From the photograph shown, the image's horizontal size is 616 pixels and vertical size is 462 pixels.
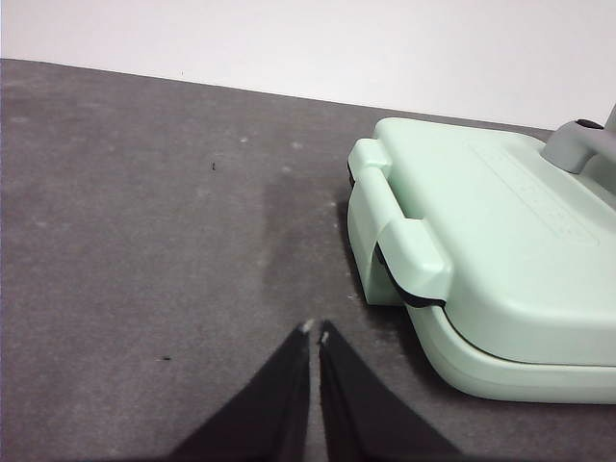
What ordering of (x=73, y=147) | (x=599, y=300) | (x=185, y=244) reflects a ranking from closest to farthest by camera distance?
(x=599, y=300) → (x=185, y=244) → (x=73, y=147)

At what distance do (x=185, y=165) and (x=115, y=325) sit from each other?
8.60 inches

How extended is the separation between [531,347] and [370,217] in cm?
12.3

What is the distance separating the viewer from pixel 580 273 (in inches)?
8.89

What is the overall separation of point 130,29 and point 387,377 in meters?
0.591

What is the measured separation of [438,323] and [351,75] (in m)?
0.540

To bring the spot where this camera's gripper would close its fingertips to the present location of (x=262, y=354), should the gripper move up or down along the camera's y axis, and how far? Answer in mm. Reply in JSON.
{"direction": "down", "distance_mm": 43}

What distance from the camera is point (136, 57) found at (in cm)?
63.3

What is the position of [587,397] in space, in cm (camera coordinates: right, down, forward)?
(14.8, 9.0, 23.7)

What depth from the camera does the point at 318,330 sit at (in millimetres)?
282

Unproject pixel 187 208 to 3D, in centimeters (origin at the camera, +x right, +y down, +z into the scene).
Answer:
(-10.9, -2.0, 37.4)

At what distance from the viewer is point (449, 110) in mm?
737

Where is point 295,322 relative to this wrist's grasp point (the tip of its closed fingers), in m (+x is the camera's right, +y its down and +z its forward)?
(-0.014, 0.030, 0.162)

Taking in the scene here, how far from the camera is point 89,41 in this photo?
2.015 ft

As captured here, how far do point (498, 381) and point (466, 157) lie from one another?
0.178 m

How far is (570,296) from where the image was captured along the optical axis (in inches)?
8.23

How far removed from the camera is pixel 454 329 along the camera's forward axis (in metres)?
0.225

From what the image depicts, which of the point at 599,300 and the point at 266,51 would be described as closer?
the point at 599,300

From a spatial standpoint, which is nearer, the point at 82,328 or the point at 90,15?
the point at 82,328

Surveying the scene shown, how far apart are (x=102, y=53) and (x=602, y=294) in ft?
2.185

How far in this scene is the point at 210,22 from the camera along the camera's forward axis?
620 millimetres

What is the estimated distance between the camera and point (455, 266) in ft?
0.743

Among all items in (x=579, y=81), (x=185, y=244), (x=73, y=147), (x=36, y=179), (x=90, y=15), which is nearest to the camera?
(x=185, y=244)

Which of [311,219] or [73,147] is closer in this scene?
[311,219]

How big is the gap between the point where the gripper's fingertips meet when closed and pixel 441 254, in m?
0.131

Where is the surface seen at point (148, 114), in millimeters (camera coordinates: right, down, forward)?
(-202, -143, 532)

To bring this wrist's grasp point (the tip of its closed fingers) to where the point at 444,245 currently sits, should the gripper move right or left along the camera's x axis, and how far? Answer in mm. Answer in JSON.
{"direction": "right", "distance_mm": 70}
